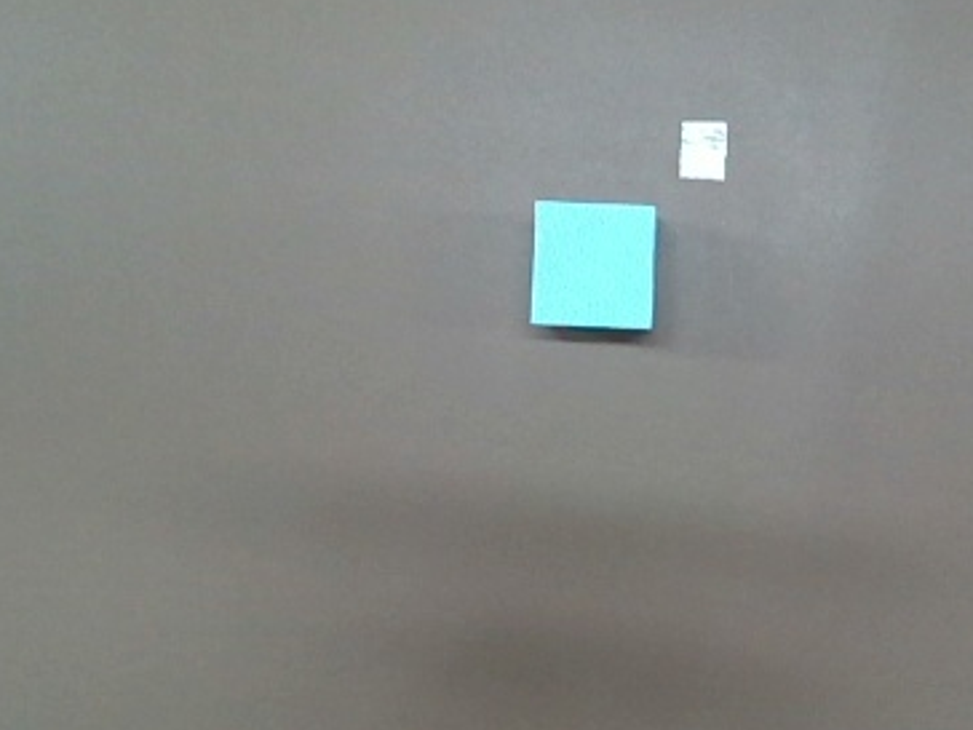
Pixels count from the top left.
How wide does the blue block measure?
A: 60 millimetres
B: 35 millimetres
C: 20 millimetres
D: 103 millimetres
A
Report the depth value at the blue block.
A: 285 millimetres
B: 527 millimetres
B
